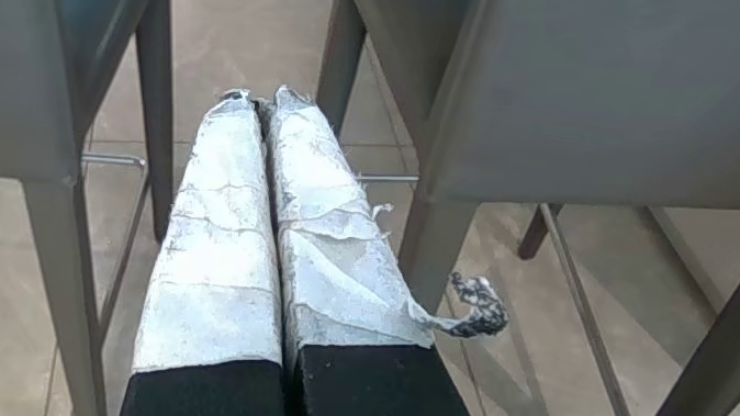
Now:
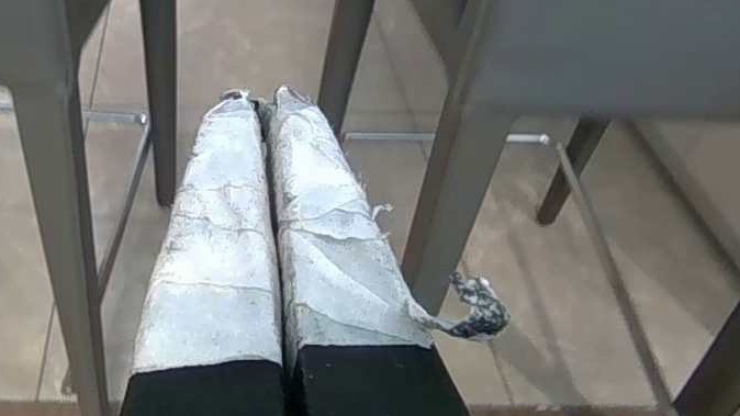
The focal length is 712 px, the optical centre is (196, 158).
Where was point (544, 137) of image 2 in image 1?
hidden
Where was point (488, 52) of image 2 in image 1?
[451, 150]
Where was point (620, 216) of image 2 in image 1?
[598, 250]
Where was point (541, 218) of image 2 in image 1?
[522, 253]
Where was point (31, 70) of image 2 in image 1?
[39, 165]
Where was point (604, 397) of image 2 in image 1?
out of view
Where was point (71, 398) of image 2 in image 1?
out of view
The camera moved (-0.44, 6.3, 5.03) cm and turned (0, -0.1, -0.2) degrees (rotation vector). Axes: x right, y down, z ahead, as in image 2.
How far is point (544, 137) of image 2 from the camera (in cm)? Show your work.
Same point in image 1: hidden, so can't triangulate
Depth ≈ 124.8 cm
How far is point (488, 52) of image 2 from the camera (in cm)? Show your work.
Same point in image 1: (451, 150)
Lens distortion: small
With the camera's turn undone = (451, 150) rotated by (0, 0.1, 0.2) degrees = (452, 151)
Disparity in y = 151 - 52 = 99 px
Pixels from centre = 151 - 158 = -7 px
Depth = (focal length · move down - pixels from centre · move ahead) / disparity = (712 · 6.3 - (-7) · 5.03) / 99 = (4485.6 - (-35.21)) / 99 = 4520.81 / 99 = 45.7 cm
